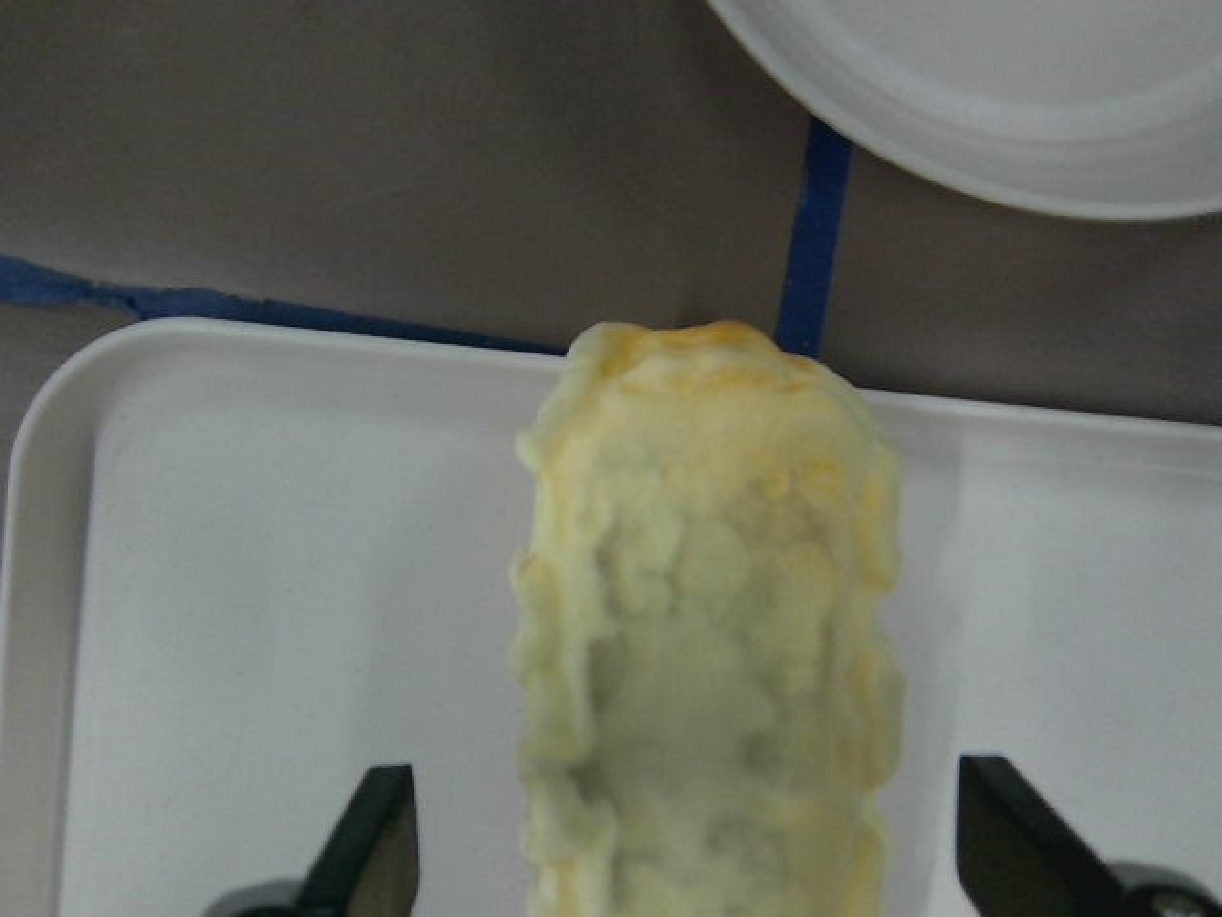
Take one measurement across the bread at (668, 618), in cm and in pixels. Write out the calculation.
True span ~ 6.2 cm
Edge pixels: (520, 618), (881, 618)
Span in the image = 881 - 520 = 361 px
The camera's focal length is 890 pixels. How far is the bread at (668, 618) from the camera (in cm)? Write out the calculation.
Distance from the camera = focal length * true span / span in the image = 890 * 6.2 / 361 = 15.3 cm
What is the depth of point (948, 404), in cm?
18.3
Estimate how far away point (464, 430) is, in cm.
18.7
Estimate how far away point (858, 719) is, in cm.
15.1
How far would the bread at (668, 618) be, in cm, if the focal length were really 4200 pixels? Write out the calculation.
Distance from the camera = focal length * true span / span in the image = 4200 * 6.2 / 361 = 72.1 cm
